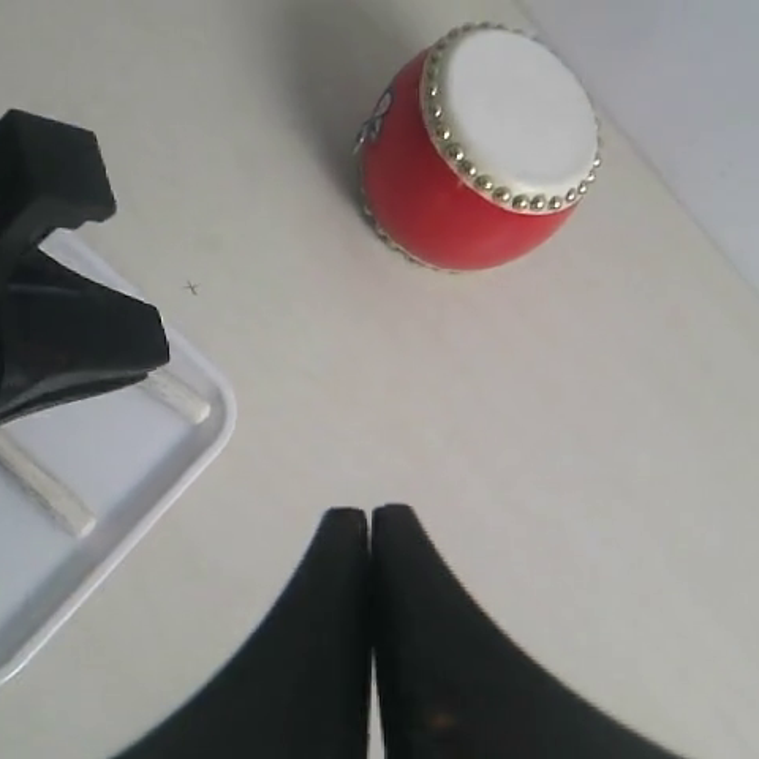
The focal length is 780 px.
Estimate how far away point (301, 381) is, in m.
0.458
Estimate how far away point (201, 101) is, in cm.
49.1
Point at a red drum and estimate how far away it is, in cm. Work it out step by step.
Position in the image: (476, 146)
Edges: (388, 240), (564, 65)
Apparent size = sqrt((564 - 388)^2 + (240 - 65)^2) = 248 px
True size ≈ 14.9 cm
Depth = focal length * true size / apparent size = 780 * 14.9 / 248 = 46.9 cm
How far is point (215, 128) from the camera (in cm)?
48.9
